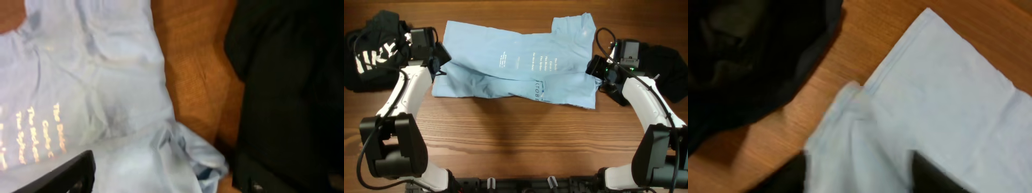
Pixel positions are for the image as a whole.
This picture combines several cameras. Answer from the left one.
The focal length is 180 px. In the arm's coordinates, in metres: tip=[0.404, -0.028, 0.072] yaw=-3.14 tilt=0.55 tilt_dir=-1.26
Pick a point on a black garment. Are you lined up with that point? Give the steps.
Black garment: pixel (290, 91)
Going straight down, the gripper lands at: (182, 142)
Offset right in the image ~ 0.089 m
Offset up in the image ~ 0.043 m
Image right, in the arm's axes = (cos(yaw), sin(yaw)) = (cos(-3.14), sin(-3.14)) = (-1.000, -0.002)
Image up, in the arm's axes = (-sin(yaw), cos(yaw)) = (0.002, -1.000)
Move = offset right * image right + offset up * image up = 0.089 * (-1.000, -0.002) + 0.043 * (0.002, -1.000) = (-0.089, -0.043) m
Target = tip + move = (0.404, -0.028) + (-0.089, -0.043) = (0.315, -0.071) m
Distance to move = sqrt((-0.089)**2 + (-0.043)**2) = 0.099 m
Lined up (within 0.02 m)? 0.099 >= 0.02, so no
